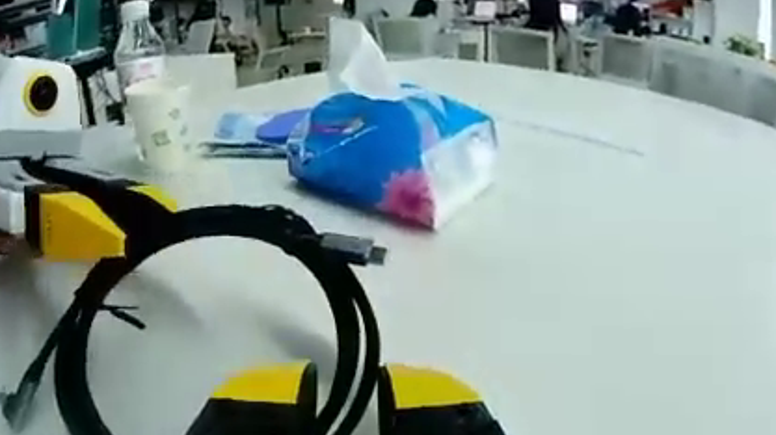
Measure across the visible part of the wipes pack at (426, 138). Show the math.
Physical size ≈ 14.5 cm
Opposite edges: (320, 100), (493, 163)
Size in the image = √((493 − 320)² + (163 − 100)²) = 184 px
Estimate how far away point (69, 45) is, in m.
1.220
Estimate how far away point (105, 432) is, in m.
0.109
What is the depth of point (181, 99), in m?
0.343
